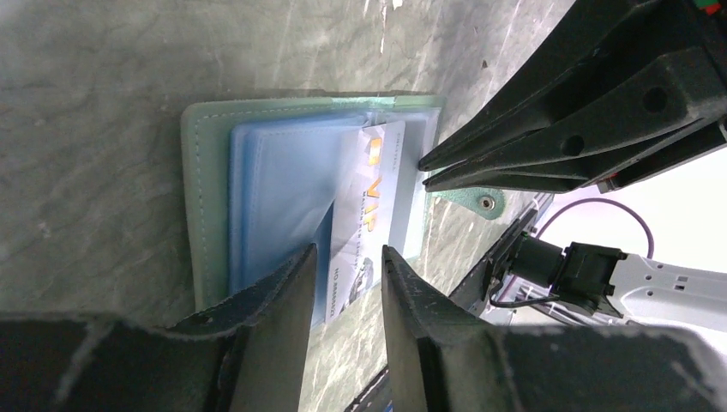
3D dist pixel (208,114) to pixel (185,371) ... 7.1 cm
3D dist pixel (207,259) to pixel (531,51) ... 32.0 cm
3D dist pixel (589,115) to pixel (58,368) ... 16.0 cm
nearer item, pixel (261,48) vs pixel (531,51) ... Pixel (261,48)
lens-to-pixel (589,115) distance ... 13.7 cm
